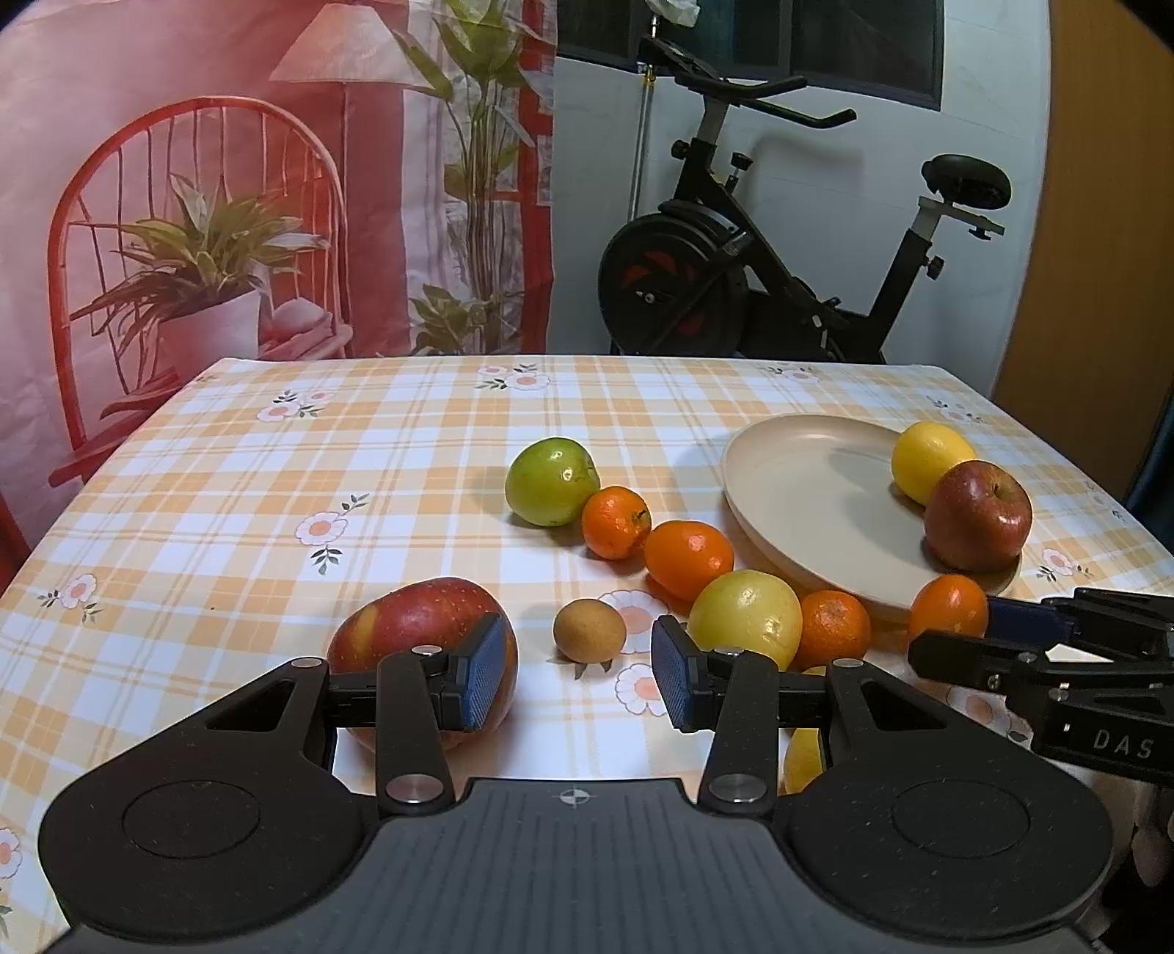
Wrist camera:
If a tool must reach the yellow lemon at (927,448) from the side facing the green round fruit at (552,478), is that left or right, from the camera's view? left
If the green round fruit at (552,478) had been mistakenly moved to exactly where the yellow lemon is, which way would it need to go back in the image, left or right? left
